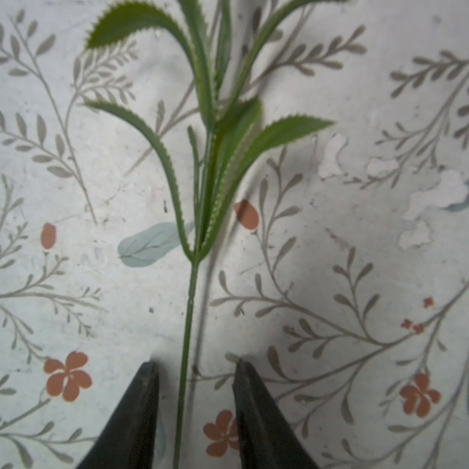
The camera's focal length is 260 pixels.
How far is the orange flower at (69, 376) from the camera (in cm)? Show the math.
Real size ≈ 1.6 cm
Edge pixels: (47, 381), (87, 374)
Apparent size = √((87 - 47)² + (381 - 374)²) = 41 px
Depth = focal length · real size / apparent size = 260 · 1.6 / 41 = 10.1 cm
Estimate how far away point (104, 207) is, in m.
0.092
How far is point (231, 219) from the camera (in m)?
0.093
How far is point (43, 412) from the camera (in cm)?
10.0
